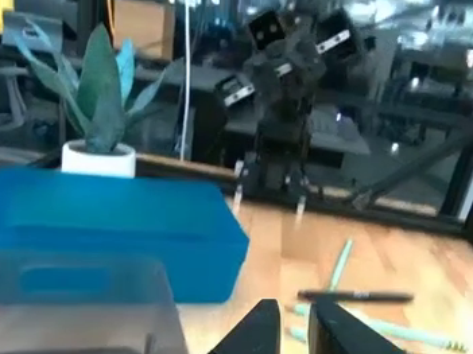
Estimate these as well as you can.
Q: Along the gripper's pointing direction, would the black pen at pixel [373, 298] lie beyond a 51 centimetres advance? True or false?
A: false
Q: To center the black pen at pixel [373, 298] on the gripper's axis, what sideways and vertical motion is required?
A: It's 0.123 metres to the right and 0.175 metres down.
